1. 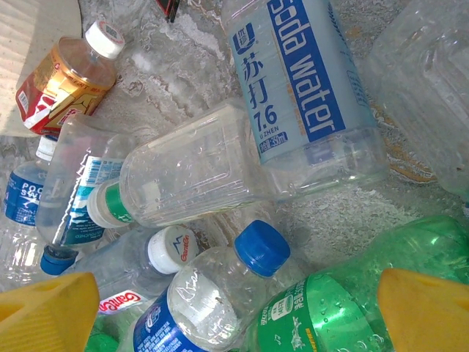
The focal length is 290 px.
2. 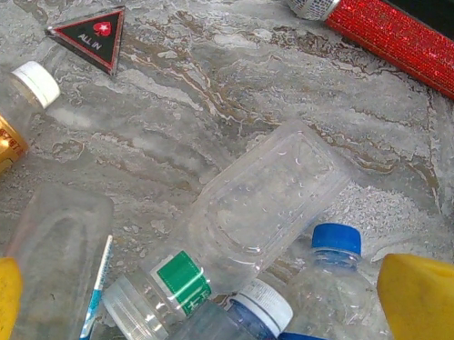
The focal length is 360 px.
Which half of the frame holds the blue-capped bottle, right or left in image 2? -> right
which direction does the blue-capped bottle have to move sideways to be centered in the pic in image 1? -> left
